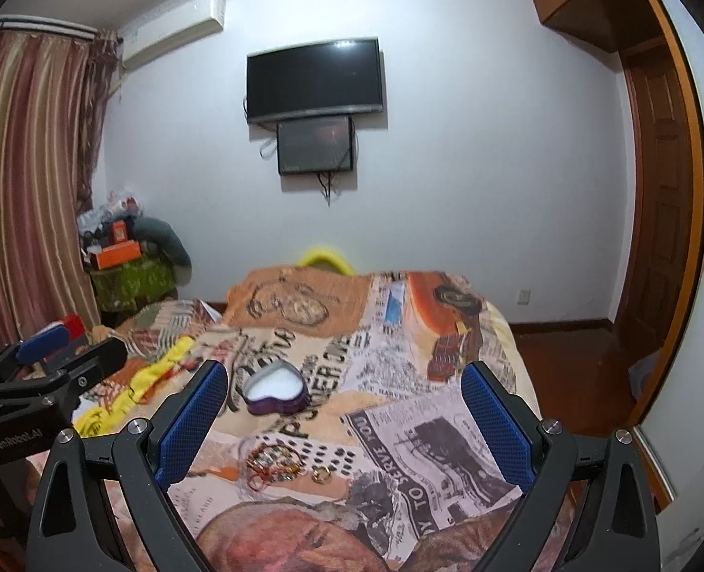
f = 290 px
What's the as-the-crow-flies distance from point (149, 309) to point (98, 193), in metres? Leave out the unit.
Answer:
1.34
how far past point (246, 300) is point (424, 104), depth-wise
Give it in metres. Leave out the unit.
Answer:
0.52
Looking at this photo, what's the depth of point (476, 159), in metres? Leave out the unit.
Answer:
1.37
Tell me the distance between the camera and point (582, 189). Give it in metres. Leave out the unit.
Answer:
1.32
Using depth, how far is point (246, 300) from point (582, 189), in metres? Leave out the unit.
Answer:
1.91
Quick one: how much further out is point (98, 193) than point (492, 395), in metres? Leave out the unit.
Answer:
1.43
depth of point (149, 309)
Give it in metres. Leave out the unit.
Answer:
1.12
Could you tell me how far apart point (476, 159) and point (424, 104) really are, in metres? Leave out the unit.
Answer:
0.40
